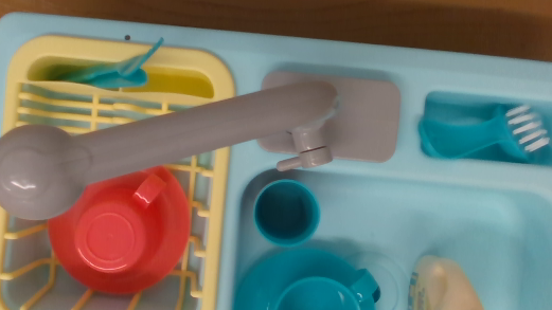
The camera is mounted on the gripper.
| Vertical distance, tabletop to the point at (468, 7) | 0 centimeters |
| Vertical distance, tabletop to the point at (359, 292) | 7 centimeters |
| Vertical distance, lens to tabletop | 50 centimeters |
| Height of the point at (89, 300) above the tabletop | 7 centimeters |
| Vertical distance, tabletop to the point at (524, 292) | 5 centimeters |
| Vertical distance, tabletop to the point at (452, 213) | 3 centimeters |
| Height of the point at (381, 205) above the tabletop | 3 centimeters |
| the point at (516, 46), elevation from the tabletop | 0 centimeters |
